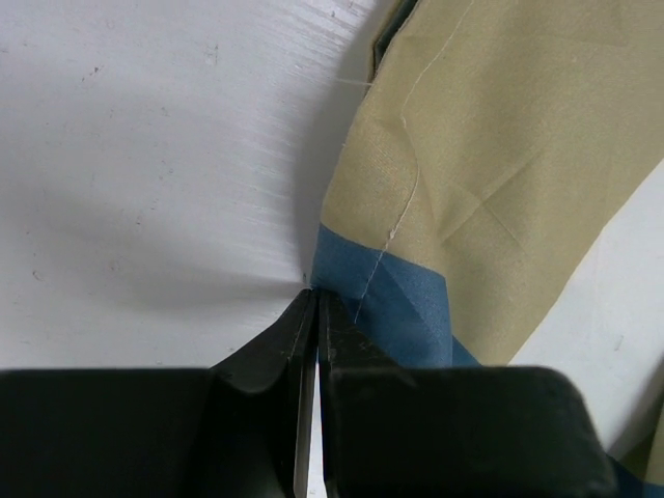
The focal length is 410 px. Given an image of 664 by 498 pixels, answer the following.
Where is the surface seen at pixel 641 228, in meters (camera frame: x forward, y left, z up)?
(0.168, -0.128, 0.011)

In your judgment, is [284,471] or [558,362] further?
[558,362]

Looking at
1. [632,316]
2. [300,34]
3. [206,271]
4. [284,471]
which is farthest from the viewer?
[632,316]

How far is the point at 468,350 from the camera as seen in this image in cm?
16.9

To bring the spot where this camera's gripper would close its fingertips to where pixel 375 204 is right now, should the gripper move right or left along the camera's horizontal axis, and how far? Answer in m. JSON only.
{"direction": "right", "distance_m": 0.019}

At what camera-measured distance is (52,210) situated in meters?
0.124

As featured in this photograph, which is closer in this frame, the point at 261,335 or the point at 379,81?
the point at 261,335

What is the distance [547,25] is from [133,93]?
133 mm

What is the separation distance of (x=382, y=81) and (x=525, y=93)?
0.168 feet

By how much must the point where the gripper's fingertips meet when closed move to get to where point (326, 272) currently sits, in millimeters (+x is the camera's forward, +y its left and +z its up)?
(-11, -3, 10)

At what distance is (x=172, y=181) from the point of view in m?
0.128

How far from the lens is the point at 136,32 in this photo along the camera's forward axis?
11.3 centimetres

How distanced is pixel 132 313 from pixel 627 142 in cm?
19.2

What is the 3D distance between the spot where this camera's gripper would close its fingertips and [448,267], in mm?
52

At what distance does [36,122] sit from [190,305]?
72mm

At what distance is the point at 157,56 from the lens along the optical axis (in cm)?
11.5

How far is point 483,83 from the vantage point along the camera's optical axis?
13.6 centimetres

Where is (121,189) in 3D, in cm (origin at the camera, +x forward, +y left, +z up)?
(12.6, 6.7, 2.0)

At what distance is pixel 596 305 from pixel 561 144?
79 mm

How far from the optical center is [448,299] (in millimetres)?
162

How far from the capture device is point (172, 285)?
140mm

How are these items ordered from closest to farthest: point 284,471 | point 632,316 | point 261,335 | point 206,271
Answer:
point 284,471, point 261,335, point 206,271, point 632,316

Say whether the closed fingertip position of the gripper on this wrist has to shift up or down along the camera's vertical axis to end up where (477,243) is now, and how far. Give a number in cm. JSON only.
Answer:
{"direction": "up", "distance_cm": 2.1}

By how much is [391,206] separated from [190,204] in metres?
0.066

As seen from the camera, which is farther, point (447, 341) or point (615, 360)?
point (615, 360)

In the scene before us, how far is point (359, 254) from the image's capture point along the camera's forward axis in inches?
5.34

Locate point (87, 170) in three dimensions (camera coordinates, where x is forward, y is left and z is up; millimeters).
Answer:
(122, 75, 26)
